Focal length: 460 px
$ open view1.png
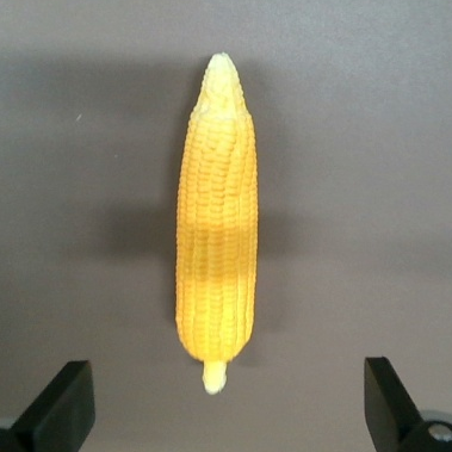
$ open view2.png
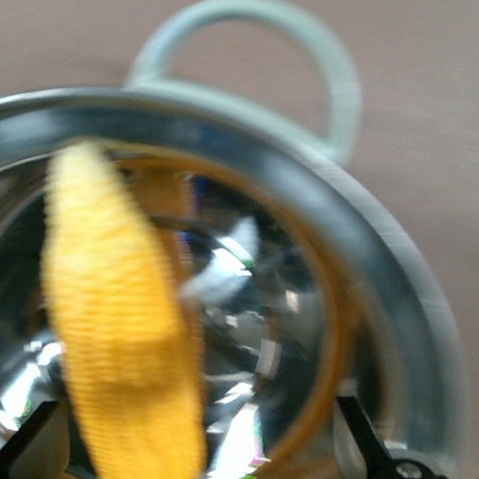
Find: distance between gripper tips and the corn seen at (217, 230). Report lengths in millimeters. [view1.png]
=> The gap from the gripper tips to the corn seen at (217, 230) is around 93 mm.
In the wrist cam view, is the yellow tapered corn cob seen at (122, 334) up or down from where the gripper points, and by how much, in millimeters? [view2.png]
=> Aligning the fingers with the yellow tapered corn cob seen at (122, 334), as seen in the wrist camera, takes a vertical move of 25 mm up.
